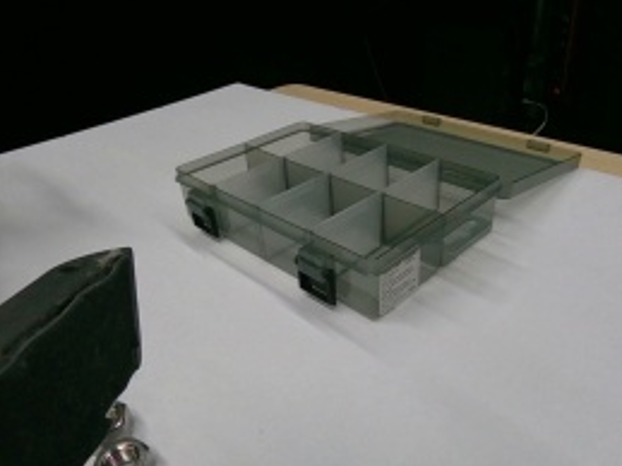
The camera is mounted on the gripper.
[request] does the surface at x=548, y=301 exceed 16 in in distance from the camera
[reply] no
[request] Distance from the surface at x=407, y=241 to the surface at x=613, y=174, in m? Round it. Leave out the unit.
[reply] 0.24
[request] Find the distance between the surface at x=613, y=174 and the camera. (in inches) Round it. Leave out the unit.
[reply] 16
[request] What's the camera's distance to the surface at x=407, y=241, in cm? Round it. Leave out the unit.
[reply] 28
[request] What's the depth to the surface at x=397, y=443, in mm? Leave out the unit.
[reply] 218
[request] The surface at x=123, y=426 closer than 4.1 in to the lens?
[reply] no
